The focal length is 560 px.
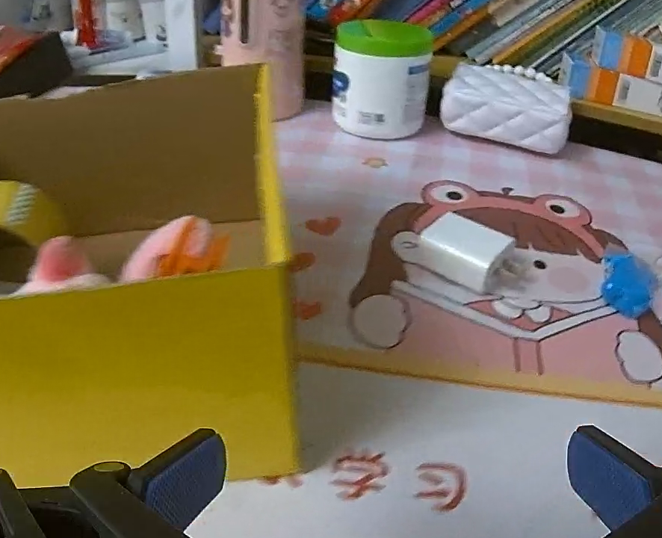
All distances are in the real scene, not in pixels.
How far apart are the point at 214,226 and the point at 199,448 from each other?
0.29m

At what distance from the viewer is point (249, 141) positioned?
1.189 feet

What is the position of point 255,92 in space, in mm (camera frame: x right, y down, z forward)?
(-50, -112, 341)

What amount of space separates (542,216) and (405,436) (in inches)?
9.63

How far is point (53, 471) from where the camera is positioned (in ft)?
0.71

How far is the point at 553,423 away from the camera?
263 millimetres

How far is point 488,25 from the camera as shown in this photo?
1.956ft

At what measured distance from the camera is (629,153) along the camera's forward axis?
557 mm

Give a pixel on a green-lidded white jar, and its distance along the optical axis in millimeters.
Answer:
(382, 79), 480 millimeters

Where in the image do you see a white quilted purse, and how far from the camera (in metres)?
[506,116], 0.490 metres

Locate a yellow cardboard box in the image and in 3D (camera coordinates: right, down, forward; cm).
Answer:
(54, 367), at (-9.9, 3.3, 17.8)

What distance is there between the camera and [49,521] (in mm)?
83

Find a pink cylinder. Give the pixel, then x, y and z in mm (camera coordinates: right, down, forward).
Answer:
(263, 23), at (-68, -231, 489)

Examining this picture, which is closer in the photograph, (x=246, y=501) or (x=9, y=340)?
(x=9, y=340)

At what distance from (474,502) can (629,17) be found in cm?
56.7

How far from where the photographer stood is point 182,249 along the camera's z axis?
252 millimetres

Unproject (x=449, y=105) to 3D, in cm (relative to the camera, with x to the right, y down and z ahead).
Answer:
(11.0, -15.7, 50.8)

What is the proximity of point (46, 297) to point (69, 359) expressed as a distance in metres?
0.03

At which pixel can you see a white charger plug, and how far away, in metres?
(465, 251), 0.336 metres

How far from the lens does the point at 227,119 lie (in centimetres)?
35.1

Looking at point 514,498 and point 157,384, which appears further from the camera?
point 514,498

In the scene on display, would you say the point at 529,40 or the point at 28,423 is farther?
the point at 529,40
